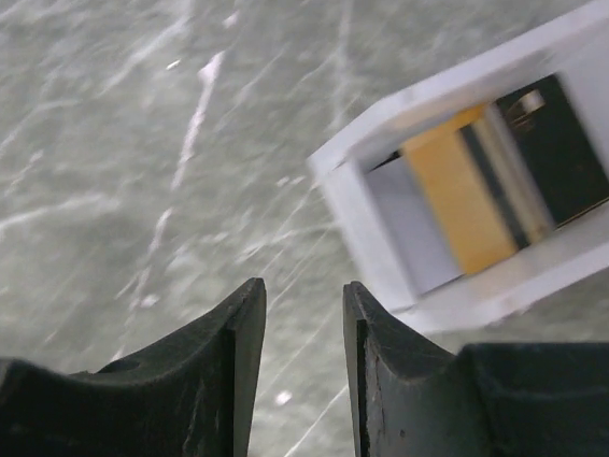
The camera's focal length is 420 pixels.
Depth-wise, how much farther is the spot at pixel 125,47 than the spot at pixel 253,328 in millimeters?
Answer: Around 165 millimeters.
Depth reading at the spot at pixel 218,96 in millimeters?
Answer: Around 293 millimeters.
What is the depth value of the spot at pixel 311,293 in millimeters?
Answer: Around 284 millimeters.
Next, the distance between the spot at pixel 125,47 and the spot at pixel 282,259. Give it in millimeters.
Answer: Around 184 millimeters.
